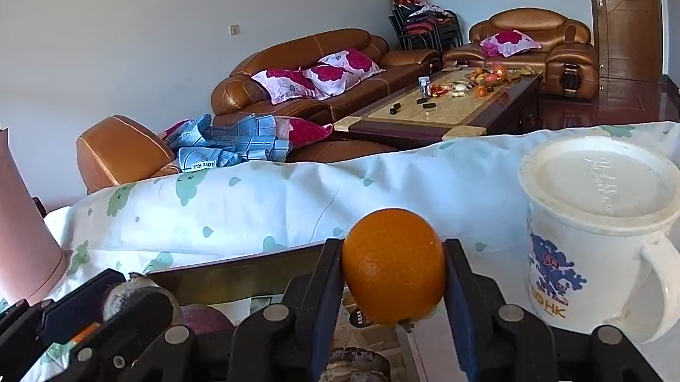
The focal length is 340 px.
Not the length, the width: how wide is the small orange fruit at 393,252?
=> 3.2 centimetres.
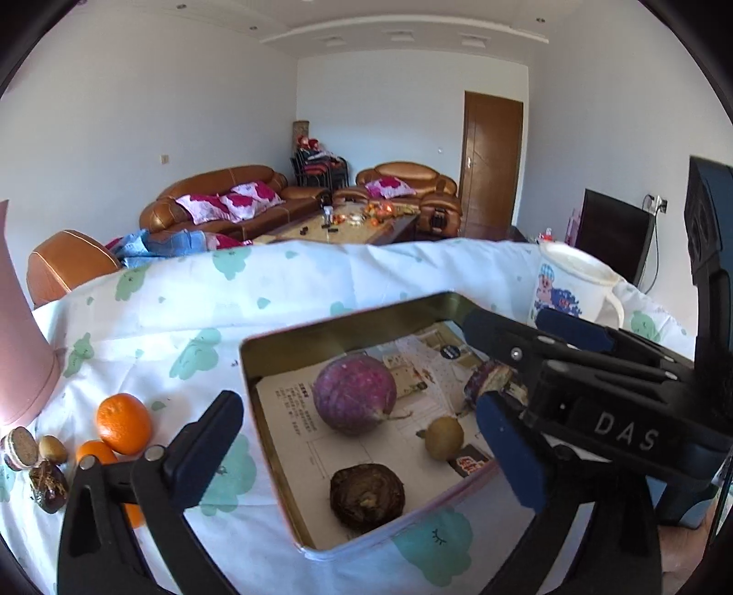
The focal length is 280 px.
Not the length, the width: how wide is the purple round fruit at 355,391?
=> 4.9 centimetres.
